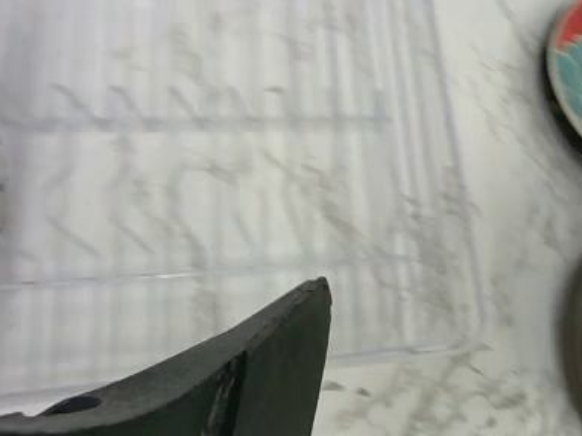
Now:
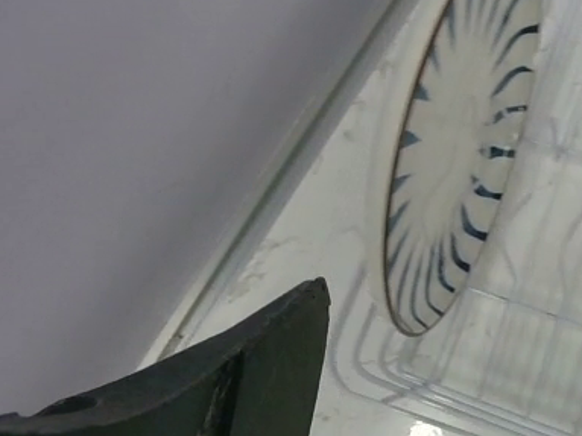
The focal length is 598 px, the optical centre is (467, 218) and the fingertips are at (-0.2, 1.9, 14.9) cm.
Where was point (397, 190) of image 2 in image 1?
out of view
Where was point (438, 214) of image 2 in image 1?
out of view
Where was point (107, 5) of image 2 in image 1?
out of view
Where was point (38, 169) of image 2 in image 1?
out of view
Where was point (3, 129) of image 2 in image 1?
out of view
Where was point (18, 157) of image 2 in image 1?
out of view
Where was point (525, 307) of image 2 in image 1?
[69, 284]
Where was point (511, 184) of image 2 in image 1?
[11, 171]
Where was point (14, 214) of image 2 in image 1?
out of view
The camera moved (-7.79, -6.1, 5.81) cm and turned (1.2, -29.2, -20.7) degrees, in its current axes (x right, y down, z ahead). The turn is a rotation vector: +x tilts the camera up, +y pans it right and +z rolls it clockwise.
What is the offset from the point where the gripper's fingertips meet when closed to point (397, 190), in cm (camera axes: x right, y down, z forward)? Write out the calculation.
In image 1: out of view, so can't triangulate
Depth by eye ≈ 23.1 cm
Right of the camera = (x - centre x) · depth / focal length = (397 - 467) · 23.1 / 598 = -2.7 cm
Down from the camera = (y - centre y) · depth / focal length = (190 - 218) · 23.1 / 598 = -1.1 cm
From the fingertips = (right, down, depth) - fingertips = (-2.7, -1.1, 23.1) - (-0.2, 1.9, 14.9) = (-2.5, -3.0, 8.2) cm
Would closing now pinch that exact spot? no
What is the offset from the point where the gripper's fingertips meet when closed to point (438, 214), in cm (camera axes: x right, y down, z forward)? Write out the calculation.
In image 1: out of view, so can't triangulate
Depth by eye ≈ 32.2 cm
Right of the camera = (x - centre x) · depth / focal length = (438 - 467) · 32.2 / 598 = -1.6 cm
Down from the camera = (y - centre y) · depth / focal length = (214 - 218) · 32.2 / 598 = -0.2 cm
From the fingertips = (right, down, depth) - fingertips = (-1.6, -0.2, 32.2) - (-0.2, 1.9, 14.9) = (-1.4, -2.1, 17.3) cm
Would closing now pinch that exact spot? no
